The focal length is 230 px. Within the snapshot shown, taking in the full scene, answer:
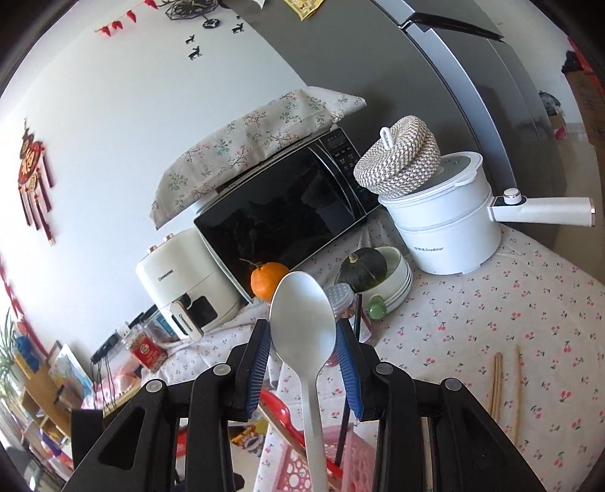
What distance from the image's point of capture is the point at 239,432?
1.856ft

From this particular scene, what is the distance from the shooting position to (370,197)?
1.922 ft

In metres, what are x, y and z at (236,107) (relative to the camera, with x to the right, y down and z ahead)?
(-0.265, -0.623, 0.734)

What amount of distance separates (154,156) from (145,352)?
2.341ft

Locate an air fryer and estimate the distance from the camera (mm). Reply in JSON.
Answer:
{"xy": [188, 291], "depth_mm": 571}

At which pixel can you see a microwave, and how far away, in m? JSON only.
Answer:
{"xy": [287, 211], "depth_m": 0.548}

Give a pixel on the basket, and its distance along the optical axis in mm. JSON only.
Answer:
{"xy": [359, 459], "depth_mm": 155}

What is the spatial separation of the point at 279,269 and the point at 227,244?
0.16 m

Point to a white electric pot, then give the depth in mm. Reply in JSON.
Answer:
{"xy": [446, 223], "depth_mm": 323}

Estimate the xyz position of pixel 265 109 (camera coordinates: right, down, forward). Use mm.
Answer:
(-93, -378, 463)

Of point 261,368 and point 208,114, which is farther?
point 208,114

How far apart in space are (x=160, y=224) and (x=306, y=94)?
470 mm

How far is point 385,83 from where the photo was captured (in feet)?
1.53

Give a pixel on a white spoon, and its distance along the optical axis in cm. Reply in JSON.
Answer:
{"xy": [303, 321], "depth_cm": 12.5}

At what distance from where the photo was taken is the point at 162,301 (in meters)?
0.56

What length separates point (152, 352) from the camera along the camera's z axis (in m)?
0.59

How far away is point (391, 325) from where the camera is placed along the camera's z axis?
1.278ft

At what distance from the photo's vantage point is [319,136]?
0.52 meters

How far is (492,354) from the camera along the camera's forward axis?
0.703 ft

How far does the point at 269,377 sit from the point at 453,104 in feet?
2.77

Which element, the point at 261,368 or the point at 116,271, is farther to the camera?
the point at 116,271
